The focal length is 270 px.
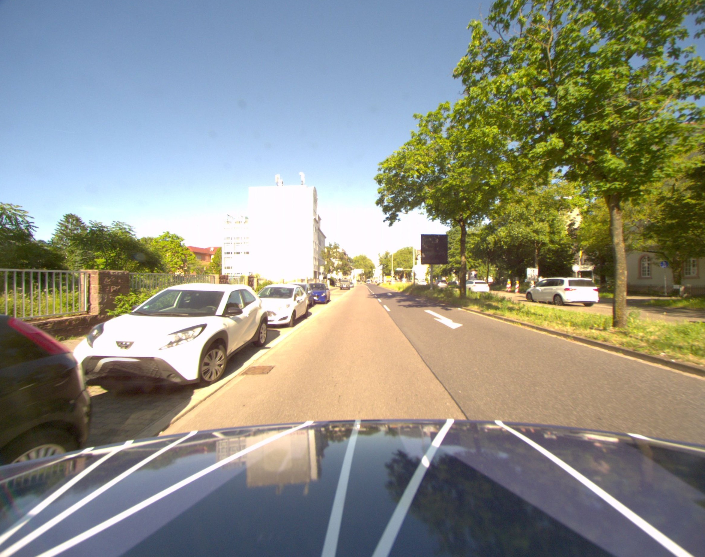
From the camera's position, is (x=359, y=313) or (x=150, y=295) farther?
(x=359, y=313)

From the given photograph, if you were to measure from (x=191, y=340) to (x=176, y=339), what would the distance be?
204mm

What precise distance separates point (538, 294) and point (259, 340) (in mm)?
17185

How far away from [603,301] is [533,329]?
32.8ft

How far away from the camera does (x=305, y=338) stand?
8.21m

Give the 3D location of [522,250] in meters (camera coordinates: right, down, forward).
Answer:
(23.69, -3.91, 37.66)

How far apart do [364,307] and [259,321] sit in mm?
10170

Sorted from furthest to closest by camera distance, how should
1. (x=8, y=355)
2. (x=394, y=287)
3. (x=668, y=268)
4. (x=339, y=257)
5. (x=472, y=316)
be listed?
(x=339, y=257) → (x=394, y=287) → (x=668, y=268) → (x=472, y=316) → (x=8, y=355)

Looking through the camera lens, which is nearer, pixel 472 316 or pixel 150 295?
pixel 150 295

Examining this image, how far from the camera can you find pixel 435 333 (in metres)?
8.07

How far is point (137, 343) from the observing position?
3.75 metres

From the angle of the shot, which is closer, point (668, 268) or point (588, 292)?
point (588, 292)

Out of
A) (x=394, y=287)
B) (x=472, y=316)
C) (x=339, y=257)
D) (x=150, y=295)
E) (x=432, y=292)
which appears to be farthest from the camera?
(x=339, y=257)

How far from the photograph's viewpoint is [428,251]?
962 inches

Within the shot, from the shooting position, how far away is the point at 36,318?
253 inches

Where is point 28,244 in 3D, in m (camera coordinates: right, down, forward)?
(-18.66, -1.93, 16.21)

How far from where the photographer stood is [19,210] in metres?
16.9

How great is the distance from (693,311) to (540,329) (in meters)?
13.5

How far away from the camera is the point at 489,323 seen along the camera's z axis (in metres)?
9.39

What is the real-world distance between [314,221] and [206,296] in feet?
188

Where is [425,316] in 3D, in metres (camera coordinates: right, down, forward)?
(3.18, 1.65, 11.79)

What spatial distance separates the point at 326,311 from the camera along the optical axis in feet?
51.0

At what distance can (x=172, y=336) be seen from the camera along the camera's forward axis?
400 centimetres
